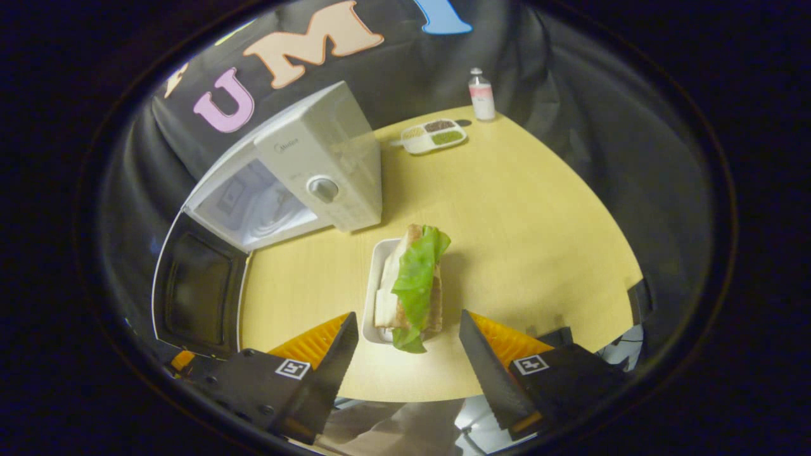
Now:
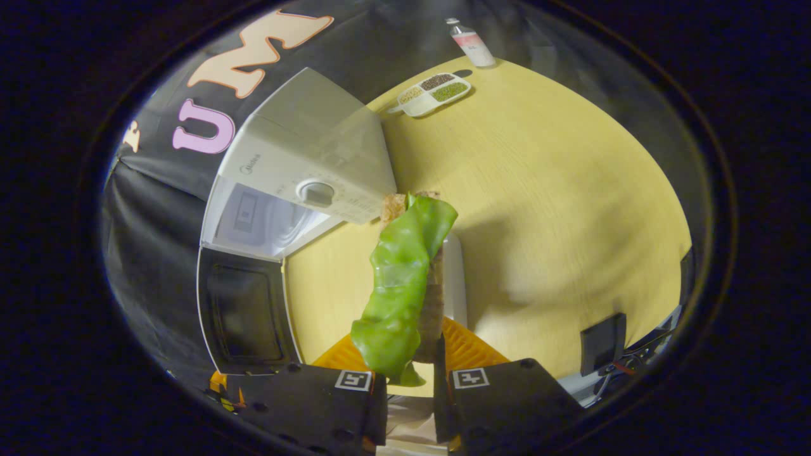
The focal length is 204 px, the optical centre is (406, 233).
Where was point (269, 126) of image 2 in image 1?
[313, 117]
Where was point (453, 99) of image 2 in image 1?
[448, 145]
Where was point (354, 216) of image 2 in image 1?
[341, 222]
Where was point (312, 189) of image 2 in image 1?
[322, 184]
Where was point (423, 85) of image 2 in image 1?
[426, 126]
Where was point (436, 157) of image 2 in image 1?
[422, 191]
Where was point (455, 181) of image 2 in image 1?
[432, 213]
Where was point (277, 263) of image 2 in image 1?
[244, 253]
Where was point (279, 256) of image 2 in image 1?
[249, 246]
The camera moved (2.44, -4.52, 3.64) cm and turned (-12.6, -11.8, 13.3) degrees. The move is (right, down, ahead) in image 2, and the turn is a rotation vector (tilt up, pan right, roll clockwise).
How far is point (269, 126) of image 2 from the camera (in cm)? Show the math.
In image 1: (313, 117)
Lens distortion: too large to triangulate
Depth by eye ≈ 12.7 cm
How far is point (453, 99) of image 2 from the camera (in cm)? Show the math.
In image 1: (448, 145)
Lens distortion: too large to triangulate
Depth by eye ≈ 29.4 cm
